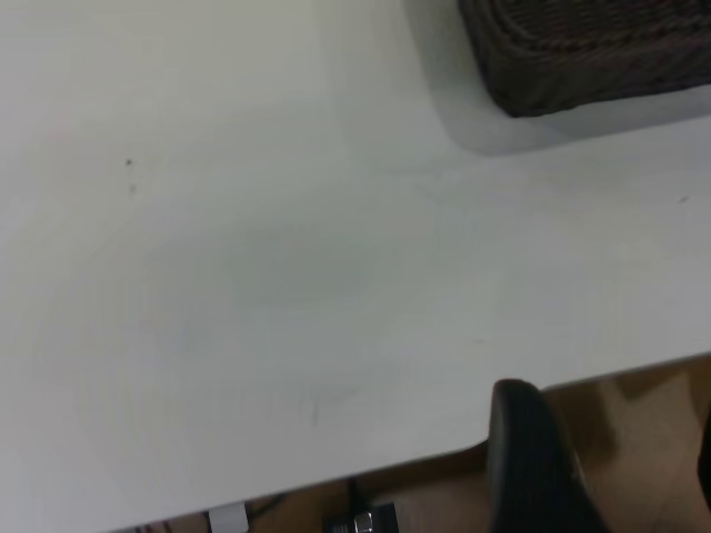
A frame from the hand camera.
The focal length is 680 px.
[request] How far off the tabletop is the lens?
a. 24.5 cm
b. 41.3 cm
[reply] b.
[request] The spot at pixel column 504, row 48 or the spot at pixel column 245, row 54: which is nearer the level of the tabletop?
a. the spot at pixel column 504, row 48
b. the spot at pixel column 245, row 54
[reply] b.
